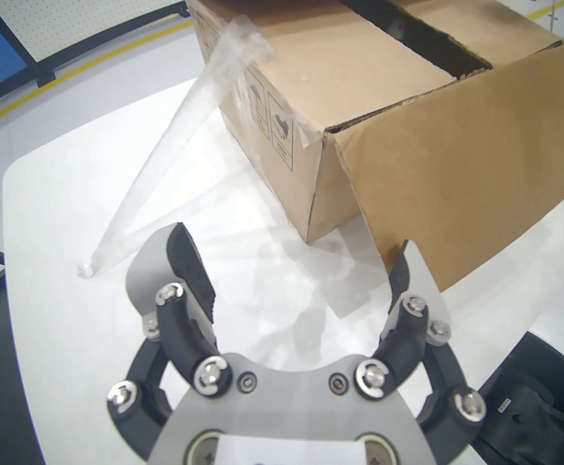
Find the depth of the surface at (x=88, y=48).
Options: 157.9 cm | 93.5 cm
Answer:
157.9 cm
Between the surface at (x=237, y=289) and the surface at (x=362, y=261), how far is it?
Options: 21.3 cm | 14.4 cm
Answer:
14.4 cm
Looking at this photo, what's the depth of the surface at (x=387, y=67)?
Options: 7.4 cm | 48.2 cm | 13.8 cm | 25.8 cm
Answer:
13.8 cm
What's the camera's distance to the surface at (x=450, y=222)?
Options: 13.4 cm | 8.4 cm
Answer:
13.4 cm
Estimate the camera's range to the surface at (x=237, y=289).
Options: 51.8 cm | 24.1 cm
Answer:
24.1 cm
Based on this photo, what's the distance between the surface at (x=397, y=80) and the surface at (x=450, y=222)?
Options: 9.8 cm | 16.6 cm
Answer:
9.8 cm
